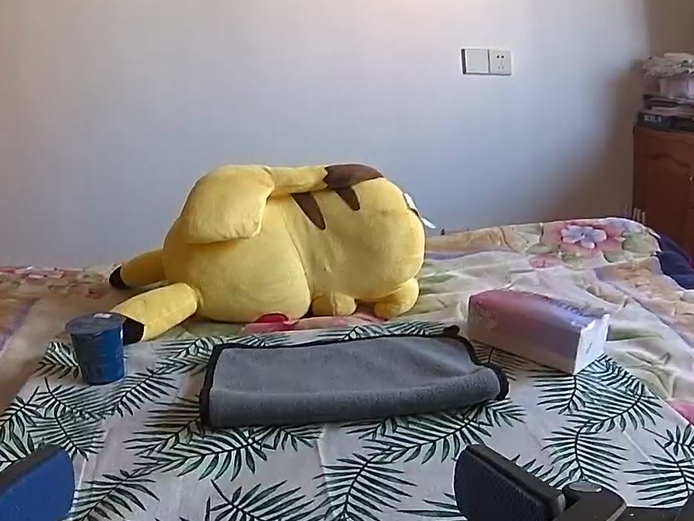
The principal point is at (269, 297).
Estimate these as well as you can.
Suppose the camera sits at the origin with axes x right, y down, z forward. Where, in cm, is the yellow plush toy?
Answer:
(-1.1, -9.4, 79.3)
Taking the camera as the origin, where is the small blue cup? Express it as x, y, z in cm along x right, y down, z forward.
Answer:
(-17.9, 2.4, 60.1)
